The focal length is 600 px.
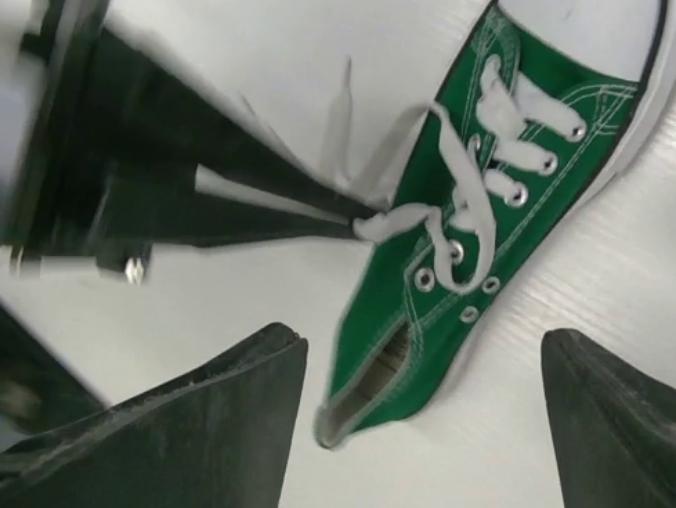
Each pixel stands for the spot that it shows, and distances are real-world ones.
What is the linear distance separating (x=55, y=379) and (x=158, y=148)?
1.229 ft

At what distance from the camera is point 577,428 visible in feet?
0.360

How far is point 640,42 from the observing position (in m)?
0.225

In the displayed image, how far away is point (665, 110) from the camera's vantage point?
0.249 m

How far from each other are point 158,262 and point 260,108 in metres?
0.130

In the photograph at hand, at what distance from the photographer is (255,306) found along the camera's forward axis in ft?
1.258

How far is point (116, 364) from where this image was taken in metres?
0.456

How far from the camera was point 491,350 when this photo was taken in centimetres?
30.5

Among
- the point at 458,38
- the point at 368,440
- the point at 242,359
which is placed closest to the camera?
the point at 242,359

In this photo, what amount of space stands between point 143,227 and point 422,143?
148mm

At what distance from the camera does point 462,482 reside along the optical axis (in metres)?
0.321

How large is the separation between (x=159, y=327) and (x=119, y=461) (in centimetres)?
37.2

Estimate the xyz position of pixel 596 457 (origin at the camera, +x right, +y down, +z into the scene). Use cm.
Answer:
(4.5, 3.5, 9.7)

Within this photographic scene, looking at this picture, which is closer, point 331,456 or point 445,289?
point 445,289

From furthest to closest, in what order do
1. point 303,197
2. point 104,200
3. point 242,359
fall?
point 303,197
point 104,200
point 242,359

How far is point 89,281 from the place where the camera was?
0.460 metres

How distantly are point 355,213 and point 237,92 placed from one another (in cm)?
17.2

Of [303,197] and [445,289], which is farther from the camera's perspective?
[445,289]

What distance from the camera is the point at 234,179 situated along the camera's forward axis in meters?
0.201

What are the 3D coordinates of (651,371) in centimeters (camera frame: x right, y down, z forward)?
(14.9, 5.6, 26.3)

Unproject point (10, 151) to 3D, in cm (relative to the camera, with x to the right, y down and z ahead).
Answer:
(-8.0, -2.5, 16.0)

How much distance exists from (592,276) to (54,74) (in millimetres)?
230

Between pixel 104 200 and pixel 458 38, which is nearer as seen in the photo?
pixel 104 200
